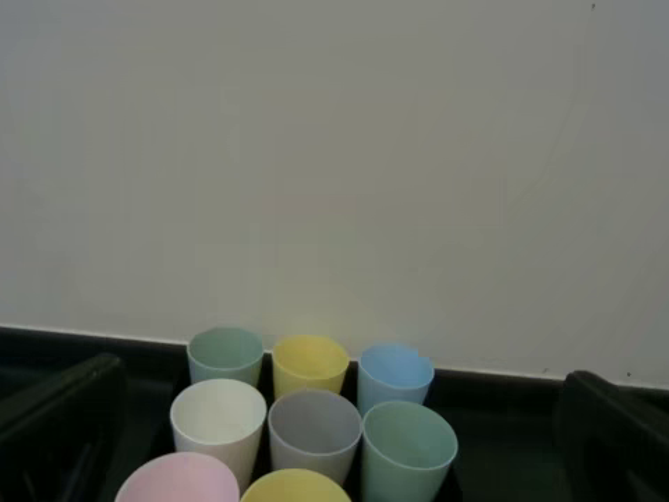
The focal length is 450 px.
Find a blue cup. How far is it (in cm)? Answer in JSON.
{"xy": [402, 371], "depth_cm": 46.5}
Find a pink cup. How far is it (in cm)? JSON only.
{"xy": [184, 476], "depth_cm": 31.4}
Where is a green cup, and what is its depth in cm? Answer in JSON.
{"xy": [410, 445], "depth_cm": 38.9}
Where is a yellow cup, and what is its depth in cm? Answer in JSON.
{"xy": [311, 360], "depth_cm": 46.6}
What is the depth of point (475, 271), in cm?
47.5
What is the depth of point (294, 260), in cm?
47.1
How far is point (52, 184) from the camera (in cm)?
45.4
